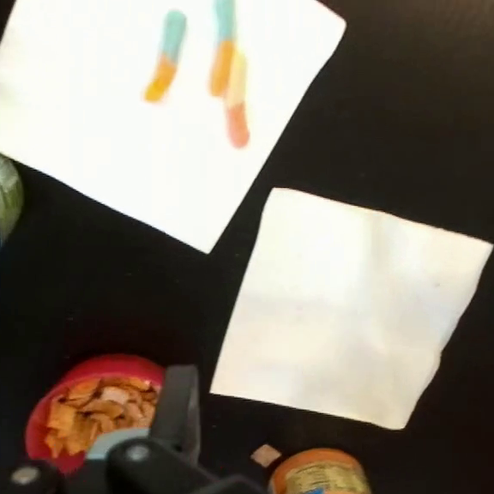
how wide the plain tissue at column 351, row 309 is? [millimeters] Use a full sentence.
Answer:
The plain tissue at column 351, row 309 is roughly 168 millimeters across.
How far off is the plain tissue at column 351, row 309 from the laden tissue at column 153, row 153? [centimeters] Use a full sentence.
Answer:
The estimated distance from the plain tissue at column 351, row 309 to the laden tissue at column 153, row 153 is 18 centimeters.
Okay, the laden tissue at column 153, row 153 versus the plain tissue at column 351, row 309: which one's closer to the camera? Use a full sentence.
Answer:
Out of the laden tissue at column 153, row 153 and the plain tissue at column 351, row 309, closest to the camera is the laden tissue.
